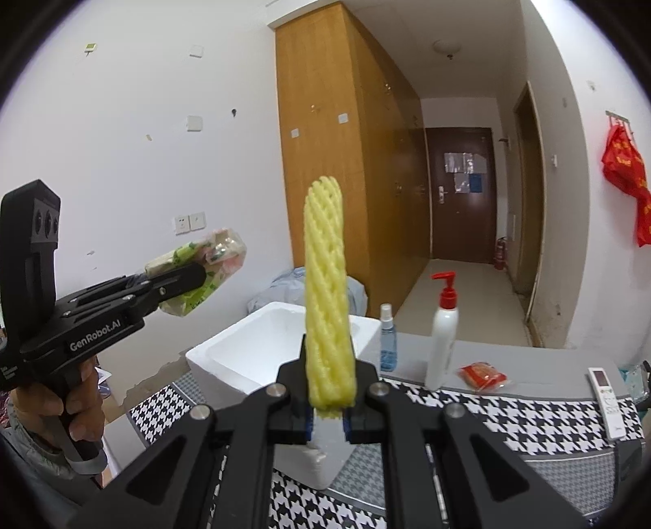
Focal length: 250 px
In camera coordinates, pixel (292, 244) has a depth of 1.76 m.
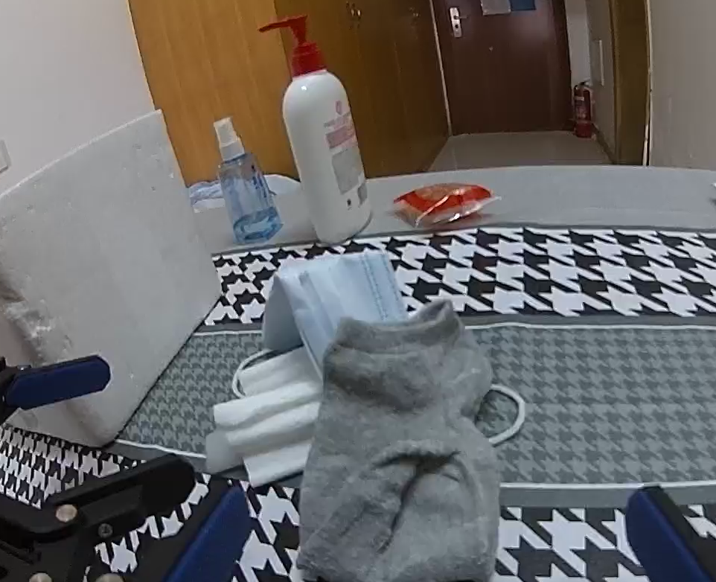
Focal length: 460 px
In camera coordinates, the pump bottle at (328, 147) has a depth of 0.36 m.
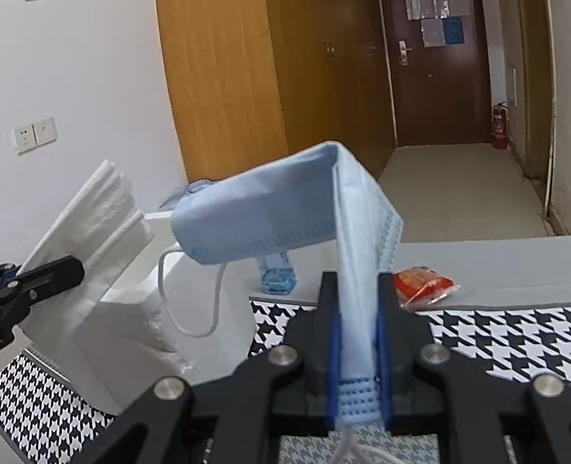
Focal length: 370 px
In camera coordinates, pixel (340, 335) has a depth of 0.09 m.
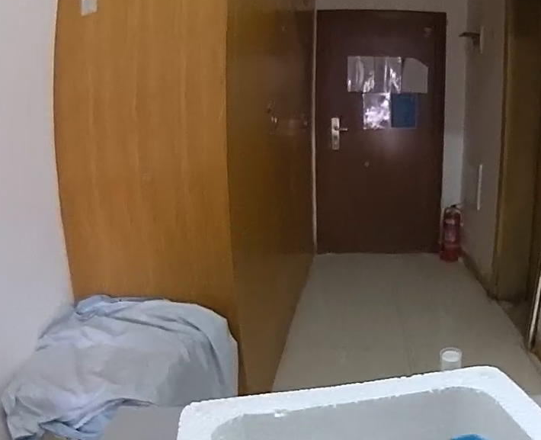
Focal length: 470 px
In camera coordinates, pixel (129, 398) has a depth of 0.99 m.
